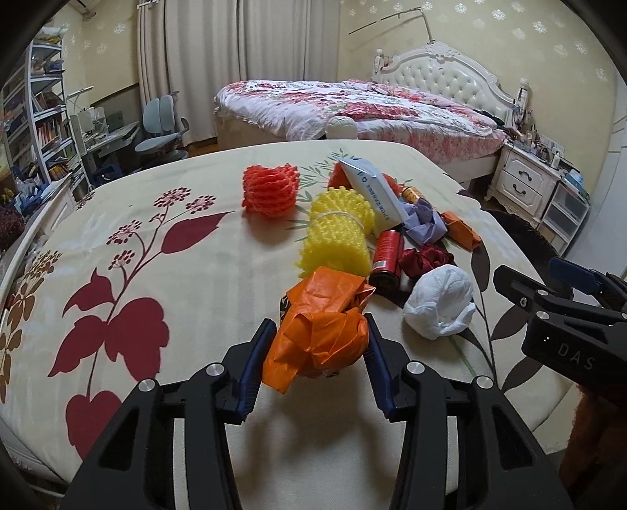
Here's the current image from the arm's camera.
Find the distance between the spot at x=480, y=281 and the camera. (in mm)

184

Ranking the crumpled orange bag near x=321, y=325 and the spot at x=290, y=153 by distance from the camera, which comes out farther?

spot at x=290, y=153

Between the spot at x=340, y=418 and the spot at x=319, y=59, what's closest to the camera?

spot at x=340, y=418

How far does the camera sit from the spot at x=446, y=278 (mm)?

135

